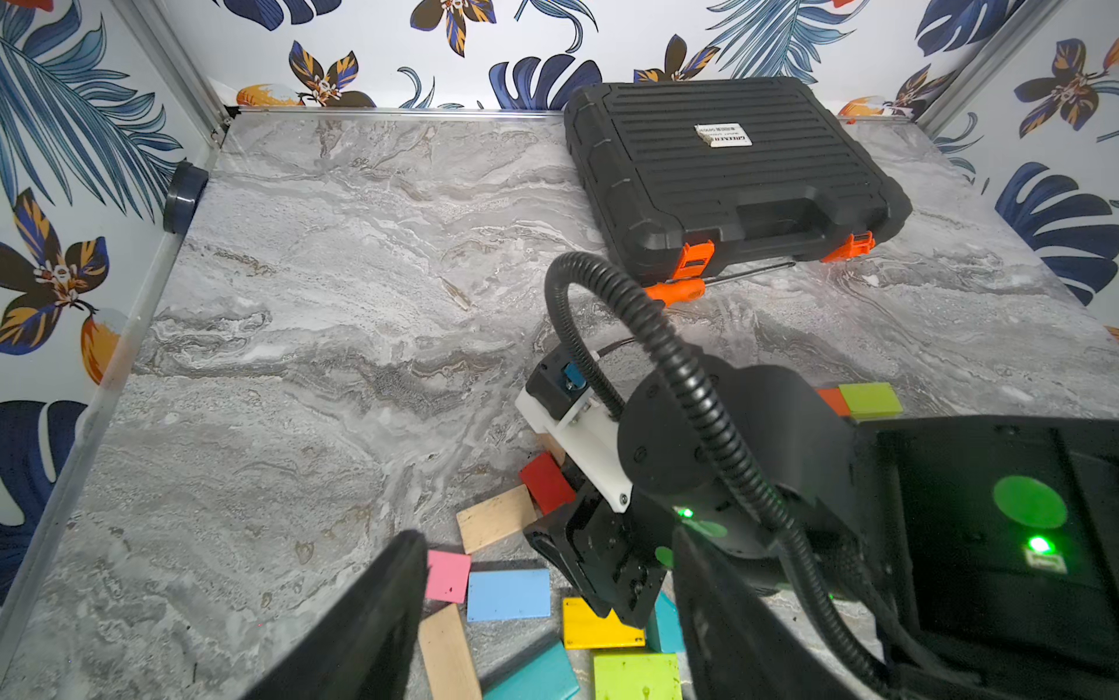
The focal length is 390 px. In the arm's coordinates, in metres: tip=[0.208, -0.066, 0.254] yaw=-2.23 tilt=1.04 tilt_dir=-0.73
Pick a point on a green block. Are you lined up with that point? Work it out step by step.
Green block: at (869, 400)
Spot straight below the gripper: (515, 581)
Offset right in the picture ≈ 0.351 m
Offset up in the picture ≈ 0.147 m
Picture right, in the arm's axes = (cos(yaw), sin(yaw)) = (cos(-2.23), sin(-2.23)) = (-0.612, -0.790)
Picture up, in the arm's axes = (-sin(yaw), cos(yaw)) = (0.790, -0.612)
Move = offset right * picture right + offset up * picture up = 0.351 * (-0.612, -0.790) + 0.147 * (0.790, -0.612) = (-0.099, -0.367) m
New position = tip + move = (0.208, -0.066) + (-0.099, -0.367) = (0.109, -0.433) m
Length of the move = sqrt((-0.099)^2 + (-0.367)^2) = 0.380 m
Lined up (within 0.02 m)? 0.380 >= 0.02, so no
